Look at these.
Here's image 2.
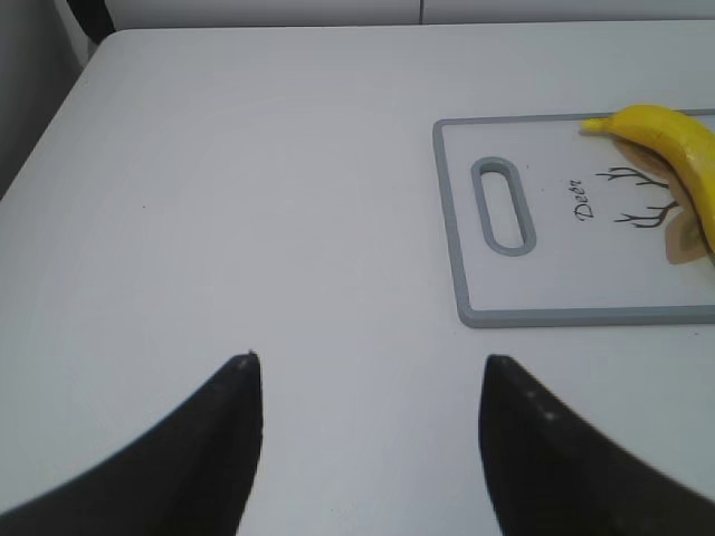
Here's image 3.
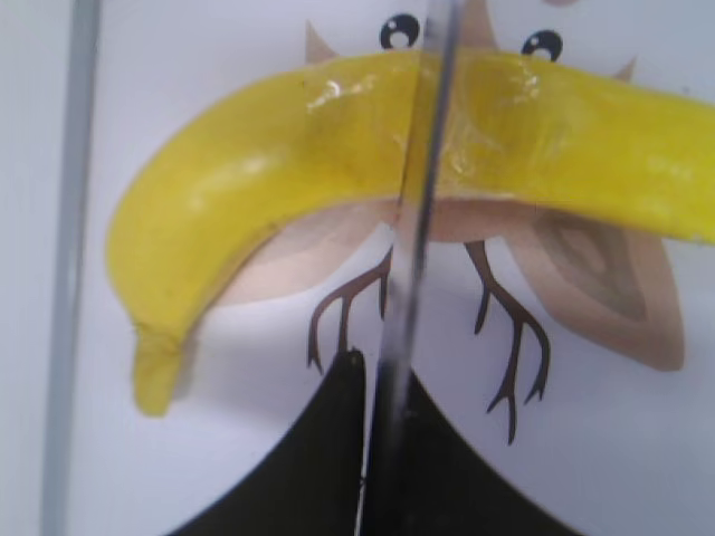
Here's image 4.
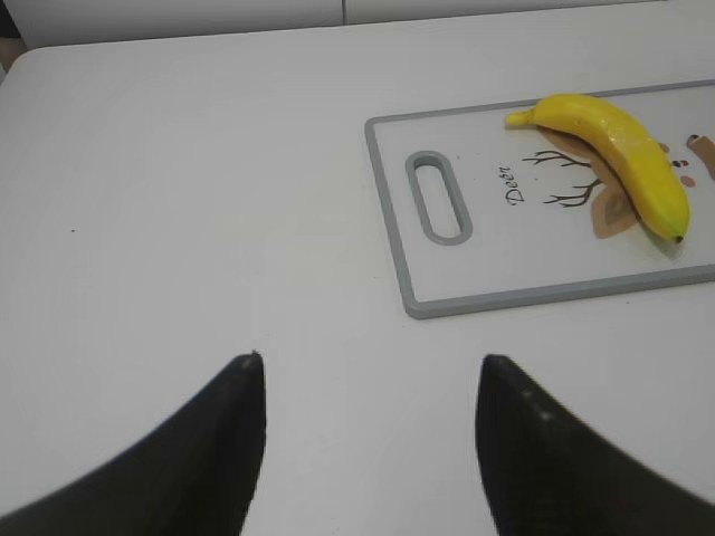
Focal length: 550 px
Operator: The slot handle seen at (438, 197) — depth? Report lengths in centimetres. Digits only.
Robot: 46.8
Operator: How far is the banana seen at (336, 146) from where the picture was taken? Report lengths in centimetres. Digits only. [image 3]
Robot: 12.0
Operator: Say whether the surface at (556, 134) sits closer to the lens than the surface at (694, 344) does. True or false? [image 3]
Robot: True.
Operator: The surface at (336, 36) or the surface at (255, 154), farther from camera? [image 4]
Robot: surface at (336, 36)
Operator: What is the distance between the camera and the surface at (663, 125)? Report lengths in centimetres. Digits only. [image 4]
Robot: 51.2
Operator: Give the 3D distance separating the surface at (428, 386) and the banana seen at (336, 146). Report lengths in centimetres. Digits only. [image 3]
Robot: 7.6
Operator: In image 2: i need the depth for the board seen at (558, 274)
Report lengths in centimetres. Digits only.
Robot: 40.7
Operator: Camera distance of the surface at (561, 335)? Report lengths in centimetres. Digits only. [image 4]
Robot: 38.4
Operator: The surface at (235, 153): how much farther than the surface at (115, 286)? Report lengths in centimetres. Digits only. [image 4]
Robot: 9.5
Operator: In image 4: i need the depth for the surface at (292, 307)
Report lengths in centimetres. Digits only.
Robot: 40.4
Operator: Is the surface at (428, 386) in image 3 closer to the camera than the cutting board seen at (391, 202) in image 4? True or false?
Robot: True.
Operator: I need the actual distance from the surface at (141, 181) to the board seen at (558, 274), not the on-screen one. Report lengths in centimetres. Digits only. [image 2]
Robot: 36.5
